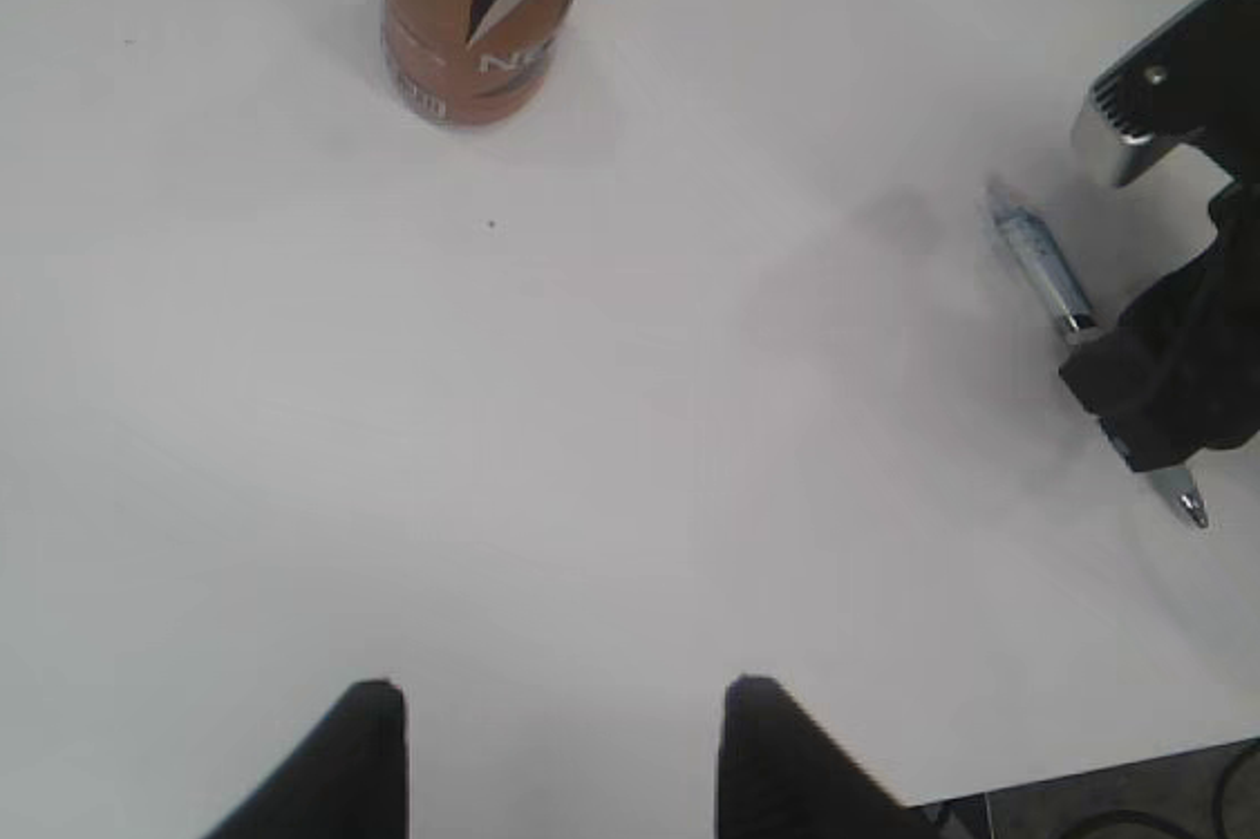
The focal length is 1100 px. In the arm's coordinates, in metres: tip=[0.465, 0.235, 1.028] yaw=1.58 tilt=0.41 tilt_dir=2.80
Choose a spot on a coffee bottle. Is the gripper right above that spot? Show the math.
Coffee bottle: at (480, 43)
Where the gripper would land: (442, 575)
Gap right in the picture ≈ 0.005 m
Gap up in the picture ≈ 0.155 m
Picture right, in the arm's axes = (cos(yaw), sin(yaw)) = (cos(1.58), sin(1.58)) = (-0.009, 1.000)
Picture up, in the arm's axes = (-sin(yaw), cos(yaw)) = (-1.000, -0.009)
Move = gap right · picture right + gap up · picture up = 0.005 · (-0.009, 1.000) + 0.155 · (-1.000, -0.009) = (-0.155, 0.004) m
New position = tip + move = (0.465, 0.235) + (-0.155, 0.004) = (0.310, 0.239) m
Distance to move = √((-0.155)² + 0.004²) = 0.155 m
Lined up (within 0.02 m)? 0.155 ≥ 0.02, so no
